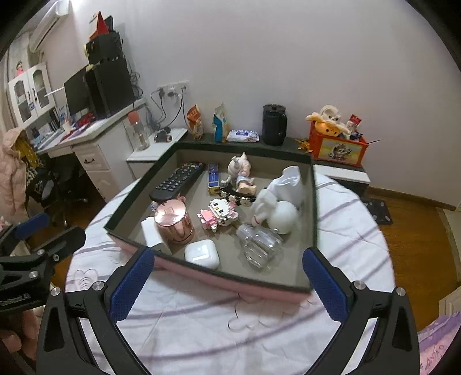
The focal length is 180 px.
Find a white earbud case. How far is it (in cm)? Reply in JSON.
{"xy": [201, 254], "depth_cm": 21.3}
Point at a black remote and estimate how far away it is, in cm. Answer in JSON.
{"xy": [179, 180], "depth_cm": 30.1}
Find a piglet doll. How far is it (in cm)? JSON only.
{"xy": [241, 173], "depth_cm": 29.4}
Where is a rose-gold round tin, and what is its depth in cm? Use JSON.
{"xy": [174, 222], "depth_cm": 21.6}
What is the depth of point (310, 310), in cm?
16.7
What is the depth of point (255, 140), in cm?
104.1
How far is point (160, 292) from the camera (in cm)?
20.3
